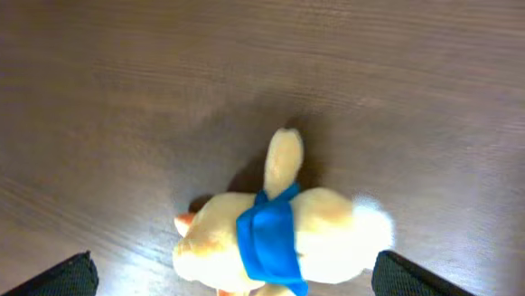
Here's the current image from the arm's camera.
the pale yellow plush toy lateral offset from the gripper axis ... right 5.3 cm
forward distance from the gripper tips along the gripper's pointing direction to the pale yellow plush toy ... 4.6 cm
